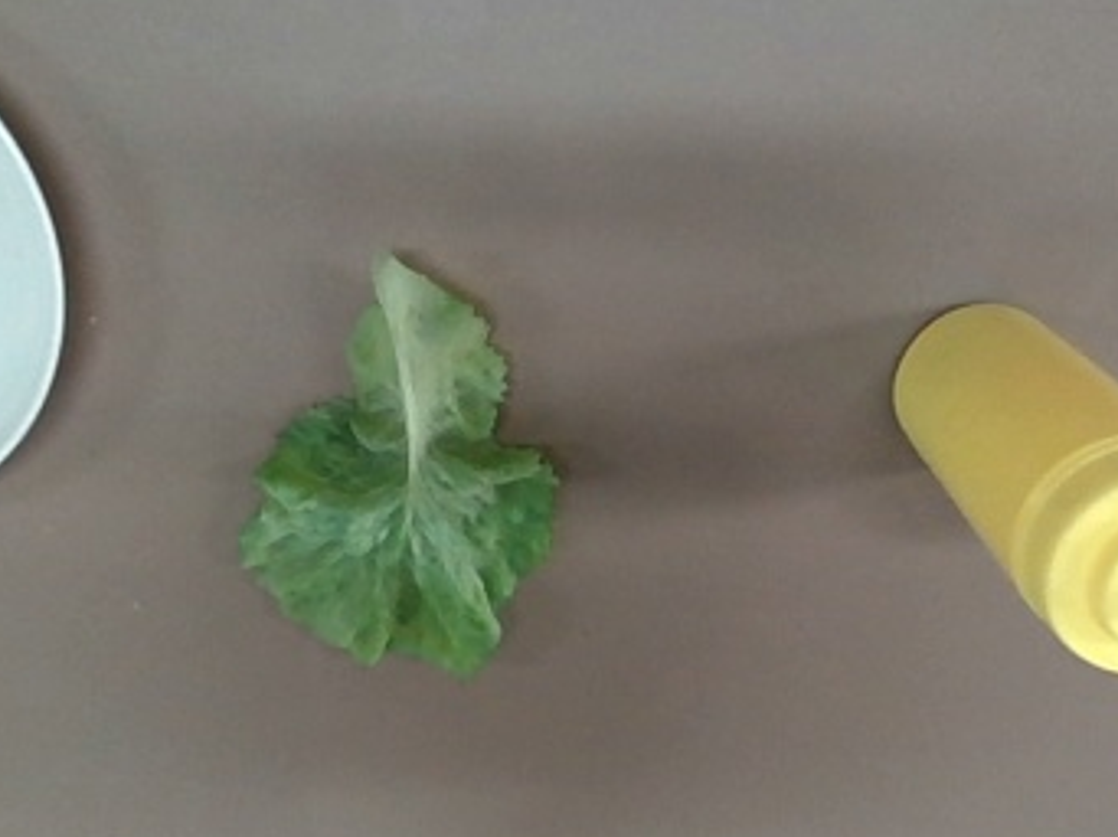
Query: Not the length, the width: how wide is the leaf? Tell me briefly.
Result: Around 11.0 cm across.
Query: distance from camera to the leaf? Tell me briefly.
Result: Estimated at 48.4 cm.
